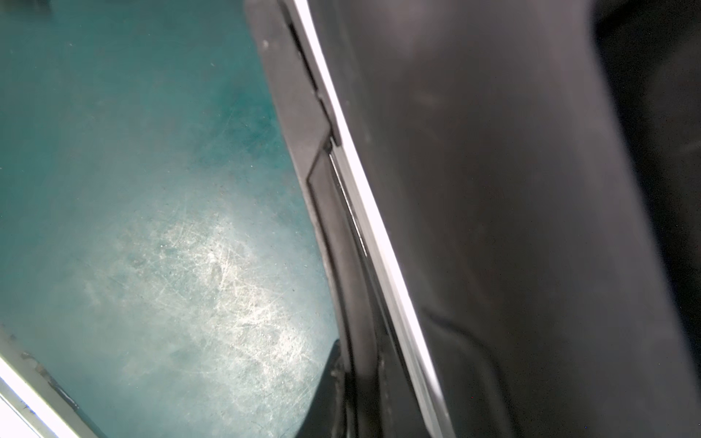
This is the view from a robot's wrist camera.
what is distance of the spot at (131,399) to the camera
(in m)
0.224 meters

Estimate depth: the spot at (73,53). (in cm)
22.9 centimeters

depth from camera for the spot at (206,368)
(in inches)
9.2 inches

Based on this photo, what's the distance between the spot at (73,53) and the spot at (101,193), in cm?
12.6 centimeters

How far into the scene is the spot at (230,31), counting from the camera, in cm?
24.9 centimeters

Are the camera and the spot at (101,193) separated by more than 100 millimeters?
yes

